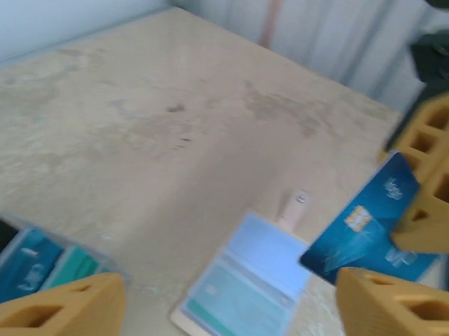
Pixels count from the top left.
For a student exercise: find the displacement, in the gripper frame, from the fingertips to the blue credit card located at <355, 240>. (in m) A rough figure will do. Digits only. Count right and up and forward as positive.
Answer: [0.05, 0.00, 0.02]
